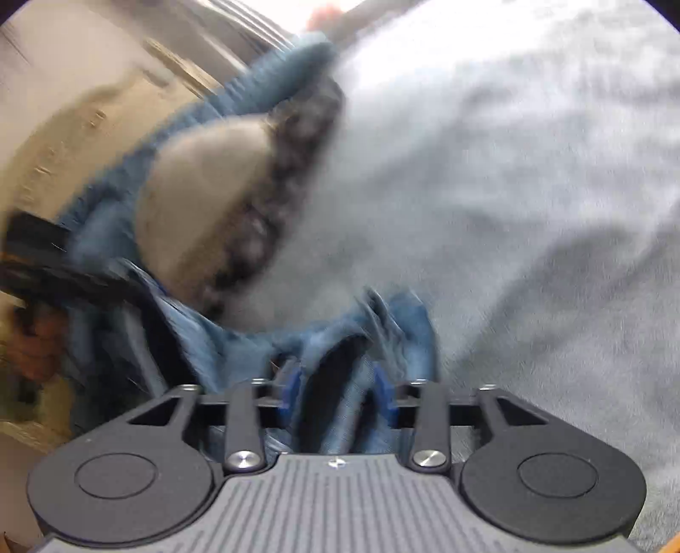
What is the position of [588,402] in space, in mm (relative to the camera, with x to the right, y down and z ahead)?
(139, 60, 129)

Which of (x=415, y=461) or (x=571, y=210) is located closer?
(x=415, y=461)

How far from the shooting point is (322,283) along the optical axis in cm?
34.5

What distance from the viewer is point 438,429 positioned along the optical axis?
0.07m

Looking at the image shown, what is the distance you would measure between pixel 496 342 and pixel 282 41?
1827 mm

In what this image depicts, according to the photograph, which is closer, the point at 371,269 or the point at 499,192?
the point at 499,192

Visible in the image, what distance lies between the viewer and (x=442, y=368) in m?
0.20

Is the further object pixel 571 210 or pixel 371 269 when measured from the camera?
pixel 371 269

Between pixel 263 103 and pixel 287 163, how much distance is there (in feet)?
1.51

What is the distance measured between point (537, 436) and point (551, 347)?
13.1 cm

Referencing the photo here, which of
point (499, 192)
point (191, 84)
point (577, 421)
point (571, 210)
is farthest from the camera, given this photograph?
point (191, 84)

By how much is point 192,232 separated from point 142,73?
1.25 m

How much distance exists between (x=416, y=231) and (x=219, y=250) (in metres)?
0.38

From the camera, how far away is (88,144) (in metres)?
0.84

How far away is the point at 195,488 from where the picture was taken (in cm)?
4.5

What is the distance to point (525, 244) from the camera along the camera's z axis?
7.83 inches

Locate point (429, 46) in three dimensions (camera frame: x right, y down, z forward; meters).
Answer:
(0.173, -0.479, 0.455)

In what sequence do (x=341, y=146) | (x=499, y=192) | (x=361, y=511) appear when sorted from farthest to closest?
(x=341, y=146) > (x=499, y=192) > (x=361, y=511)

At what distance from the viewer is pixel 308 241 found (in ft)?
1.33

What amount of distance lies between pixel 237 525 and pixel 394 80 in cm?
61.6

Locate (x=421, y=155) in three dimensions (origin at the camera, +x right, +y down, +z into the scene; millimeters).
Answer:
(91, -156, 323)

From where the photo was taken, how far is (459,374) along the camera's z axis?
0.19 metres

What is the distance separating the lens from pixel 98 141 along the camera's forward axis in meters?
0.88
